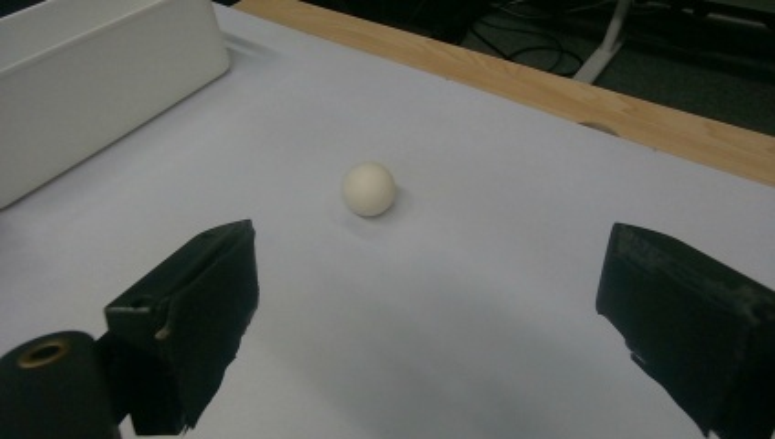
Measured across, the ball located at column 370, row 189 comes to 4.0 cm.
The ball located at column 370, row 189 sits 28.2 cm from the camera.
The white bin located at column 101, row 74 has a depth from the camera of 33.5 cm.
